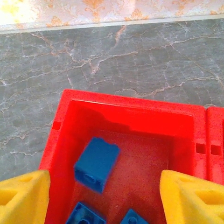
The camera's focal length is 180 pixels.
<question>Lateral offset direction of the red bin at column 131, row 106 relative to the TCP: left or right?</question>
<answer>From what I can see, right.</answer>
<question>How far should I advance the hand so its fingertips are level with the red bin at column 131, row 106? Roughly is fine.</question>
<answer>About 7 cm.</answer>
